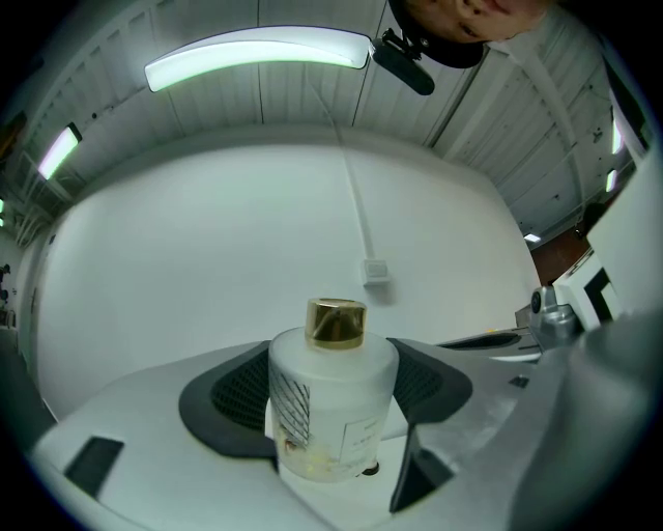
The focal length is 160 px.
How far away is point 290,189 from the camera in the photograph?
2.162 feet

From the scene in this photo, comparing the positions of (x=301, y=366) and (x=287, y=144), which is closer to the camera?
(x=301, y=366)

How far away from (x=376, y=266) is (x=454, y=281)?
426mm

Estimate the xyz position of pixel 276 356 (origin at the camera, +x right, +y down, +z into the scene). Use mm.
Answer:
(-25, 42, 63)

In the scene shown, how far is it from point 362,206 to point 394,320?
1.630 feet

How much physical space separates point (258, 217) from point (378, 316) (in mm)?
586

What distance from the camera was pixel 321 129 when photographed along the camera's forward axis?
955mm

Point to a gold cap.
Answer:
(336,323)

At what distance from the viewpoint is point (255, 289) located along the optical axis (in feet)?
1.559

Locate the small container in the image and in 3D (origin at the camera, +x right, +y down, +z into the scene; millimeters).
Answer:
(332,403), at (0, 57, 51)

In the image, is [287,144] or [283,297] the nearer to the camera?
[283,297]

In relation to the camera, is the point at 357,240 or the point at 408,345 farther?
the point at 357,240

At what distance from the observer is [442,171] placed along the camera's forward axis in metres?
1.017

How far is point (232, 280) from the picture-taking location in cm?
47.3

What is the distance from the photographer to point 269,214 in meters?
0.592

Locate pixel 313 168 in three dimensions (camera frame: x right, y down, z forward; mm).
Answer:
(-95, -506, 741)

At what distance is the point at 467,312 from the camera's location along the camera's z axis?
562 millimetres

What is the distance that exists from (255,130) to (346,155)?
71.8cm

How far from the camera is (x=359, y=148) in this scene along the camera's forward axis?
2.955ft
